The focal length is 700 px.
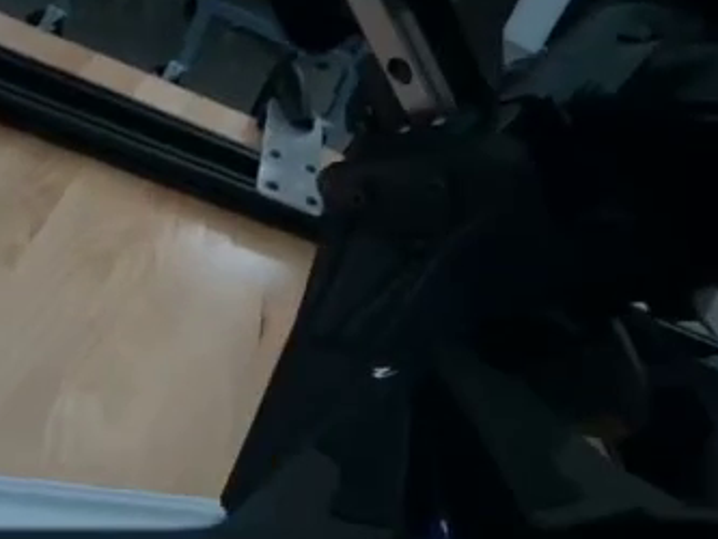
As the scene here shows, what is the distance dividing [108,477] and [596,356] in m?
0.205

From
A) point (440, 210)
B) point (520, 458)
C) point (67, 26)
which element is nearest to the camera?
point (520, 458)

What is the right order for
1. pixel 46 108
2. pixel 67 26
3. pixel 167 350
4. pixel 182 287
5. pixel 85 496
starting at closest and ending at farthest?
pixel 85 496 < pixel 167 350 < pixel 182 287 < pixel 46 108 < pixel 67 26

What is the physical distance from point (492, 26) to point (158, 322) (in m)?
0.263

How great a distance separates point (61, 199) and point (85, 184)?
0.028 metres

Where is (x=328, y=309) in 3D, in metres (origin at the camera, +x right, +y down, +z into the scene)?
(-0.006, 0.007, 0.131)

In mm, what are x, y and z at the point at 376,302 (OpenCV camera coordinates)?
(3, 6, 126)

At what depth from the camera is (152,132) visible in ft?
1.603

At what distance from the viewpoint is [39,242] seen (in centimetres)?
36.7

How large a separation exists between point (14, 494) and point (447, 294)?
20.2cm

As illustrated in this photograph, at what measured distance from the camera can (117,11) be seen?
8.748ft

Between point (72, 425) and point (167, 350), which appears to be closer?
point (72, 425)

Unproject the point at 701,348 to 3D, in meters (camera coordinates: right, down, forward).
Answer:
(0.285, 0.066, 0.586)

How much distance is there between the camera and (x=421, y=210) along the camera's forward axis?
13.8 cm

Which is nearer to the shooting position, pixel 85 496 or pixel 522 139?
pixel 522 139

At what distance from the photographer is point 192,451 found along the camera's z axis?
0.992ft

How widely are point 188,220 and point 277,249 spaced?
6.2 cm

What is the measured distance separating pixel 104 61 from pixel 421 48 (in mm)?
511

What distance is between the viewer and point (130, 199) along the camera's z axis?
44.0cm

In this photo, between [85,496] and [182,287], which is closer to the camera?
[85,496]

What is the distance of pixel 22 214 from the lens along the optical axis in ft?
1.242

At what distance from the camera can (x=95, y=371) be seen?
1.028 feet

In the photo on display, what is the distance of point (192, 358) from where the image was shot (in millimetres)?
349
